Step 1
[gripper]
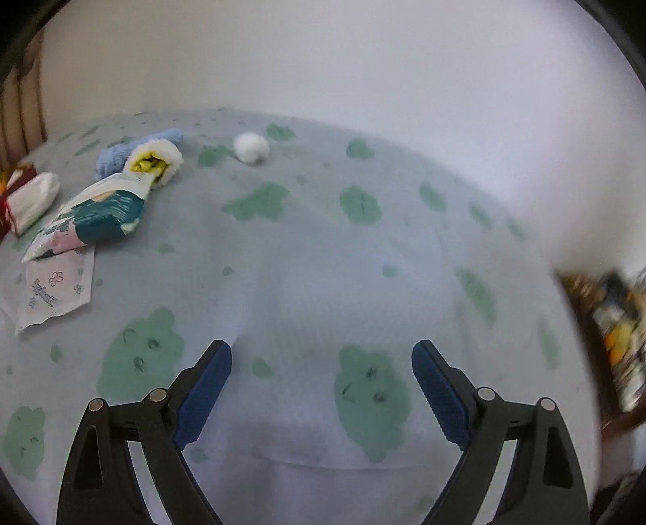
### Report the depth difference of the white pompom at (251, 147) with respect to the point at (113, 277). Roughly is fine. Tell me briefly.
By about 11 cm.

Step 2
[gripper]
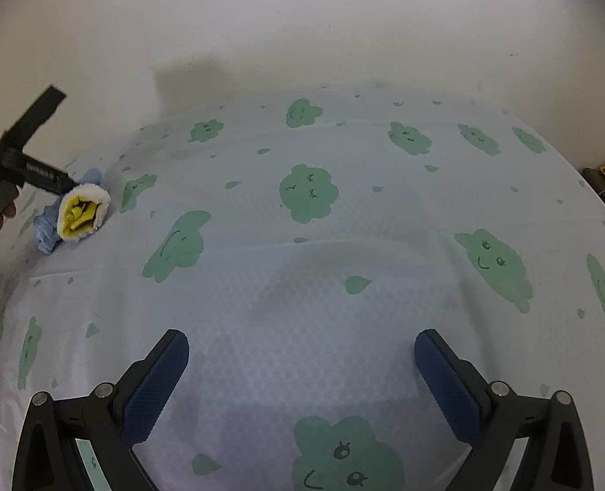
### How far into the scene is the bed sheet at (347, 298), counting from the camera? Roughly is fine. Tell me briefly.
Estimated at 14 cm.

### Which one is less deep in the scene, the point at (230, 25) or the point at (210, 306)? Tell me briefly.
Looks like the point at (210, 306).

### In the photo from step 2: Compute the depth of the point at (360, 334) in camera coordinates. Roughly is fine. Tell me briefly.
About 12 cm from the camera.

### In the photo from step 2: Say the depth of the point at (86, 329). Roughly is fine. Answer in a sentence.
The point at (86, 329) sits about 14 cm away.

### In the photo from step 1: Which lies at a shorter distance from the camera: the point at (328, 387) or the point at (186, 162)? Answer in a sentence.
The point at (328, 387) is closer.

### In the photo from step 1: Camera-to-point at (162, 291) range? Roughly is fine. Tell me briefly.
14 cm, roughly.

